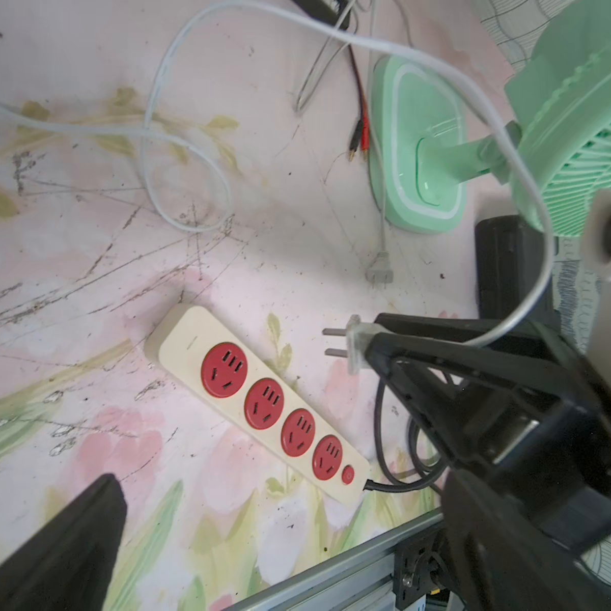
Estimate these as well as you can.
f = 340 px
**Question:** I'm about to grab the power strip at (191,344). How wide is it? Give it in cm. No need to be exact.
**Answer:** Around 4 cm.

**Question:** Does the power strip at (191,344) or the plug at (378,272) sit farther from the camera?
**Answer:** The plug.

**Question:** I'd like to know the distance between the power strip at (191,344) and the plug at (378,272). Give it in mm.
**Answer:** Around 232 mm.

